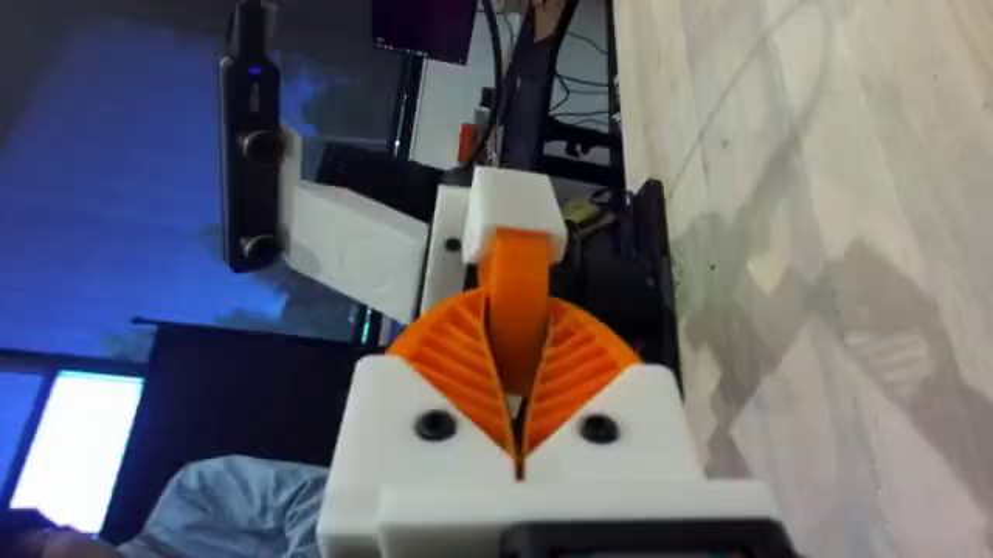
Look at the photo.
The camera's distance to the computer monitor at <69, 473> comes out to 189 cm.
